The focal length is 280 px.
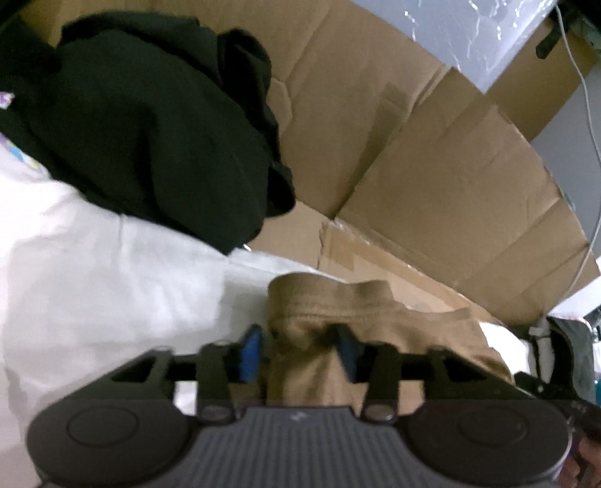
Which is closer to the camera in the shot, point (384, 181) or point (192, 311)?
point (192, 311)

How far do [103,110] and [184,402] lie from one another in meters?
0.19

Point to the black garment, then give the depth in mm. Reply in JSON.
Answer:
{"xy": [150, 124], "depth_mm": 148}

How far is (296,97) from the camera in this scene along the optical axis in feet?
0.79

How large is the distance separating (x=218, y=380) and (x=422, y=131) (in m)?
0.27

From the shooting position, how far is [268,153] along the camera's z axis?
24.9 centimetres

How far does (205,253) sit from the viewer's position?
0.18 m

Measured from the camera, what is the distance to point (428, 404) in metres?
0.06

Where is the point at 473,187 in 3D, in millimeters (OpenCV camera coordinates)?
(192, -84, 251)

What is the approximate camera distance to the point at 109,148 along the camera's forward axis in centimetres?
14.5

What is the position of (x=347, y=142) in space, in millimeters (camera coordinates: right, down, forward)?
(52, -125, 264)

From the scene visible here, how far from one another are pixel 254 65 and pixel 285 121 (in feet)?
0.26

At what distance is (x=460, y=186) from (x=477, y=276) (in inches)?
6.15

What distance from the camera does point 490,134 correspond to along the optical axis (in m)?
0.20

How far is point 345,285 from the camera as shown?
0.16m

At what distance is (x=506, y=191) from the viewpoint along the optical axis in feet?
0.78

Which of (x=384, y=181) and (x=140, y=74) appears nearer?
(x=140, y=74)

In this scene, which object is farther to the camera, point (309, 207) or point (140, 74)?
point (309, 207)
